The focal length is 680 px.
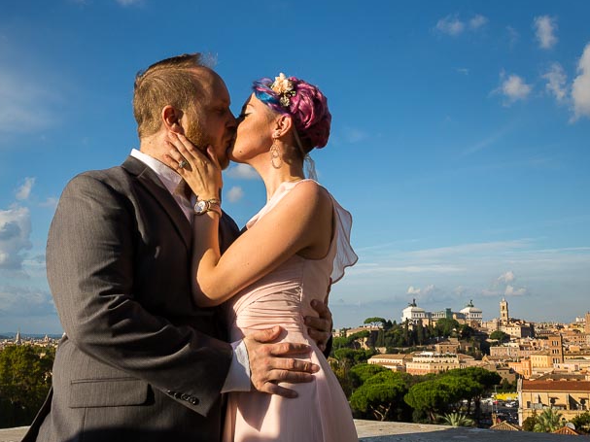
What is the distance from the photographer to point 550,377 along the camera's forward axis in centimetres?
7767

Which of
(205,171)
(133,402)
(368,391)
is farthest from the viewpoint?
(368,391)

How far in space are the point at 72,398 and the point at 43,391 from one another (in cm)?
3823

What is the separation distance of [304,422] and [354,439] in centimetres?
23

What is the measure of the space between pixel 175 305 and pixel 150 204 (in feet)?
0.83

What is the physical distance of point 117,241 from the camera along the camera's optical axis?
1.52 m

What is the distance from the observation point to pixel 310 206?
69.2 inches

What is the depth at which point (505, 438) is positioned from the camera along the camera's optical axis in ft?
9.39

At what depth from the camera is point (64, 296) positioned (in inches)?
59.0

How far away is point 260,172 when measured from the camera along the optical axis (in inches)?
80.7

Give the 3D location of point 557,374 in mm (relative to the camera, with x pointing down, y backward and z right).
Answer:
(17282, -79256, 29500)

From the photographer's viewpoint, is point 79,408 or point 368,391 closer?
point 79,408

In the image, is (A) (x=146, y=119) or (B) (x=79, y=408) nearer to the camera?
(B) (x=79, y=408)

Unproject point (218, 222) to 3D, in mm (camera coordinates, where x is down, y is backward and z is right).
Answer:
(5, -1785, -204)

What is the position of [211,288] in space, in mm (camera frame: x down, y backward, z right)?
(163, -1647, -205)

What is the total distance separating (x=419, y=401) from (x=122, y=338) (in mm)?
46558

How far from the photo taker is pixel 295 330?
1.78 m

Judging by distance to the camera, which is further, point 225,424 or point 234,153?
point 234,153

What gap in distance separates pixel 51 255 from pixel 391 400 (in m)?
46.8

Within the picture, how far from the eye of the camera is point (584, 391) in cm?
6491

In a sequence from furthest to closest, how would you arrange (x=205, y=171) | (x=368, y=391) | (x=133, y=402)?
(x=368, y=391), (x=205, y=171), (x=133, y=402)

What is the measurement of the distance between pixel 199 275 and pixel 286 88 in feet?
2.29

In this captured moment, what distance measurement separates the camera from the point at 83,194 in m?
1.57
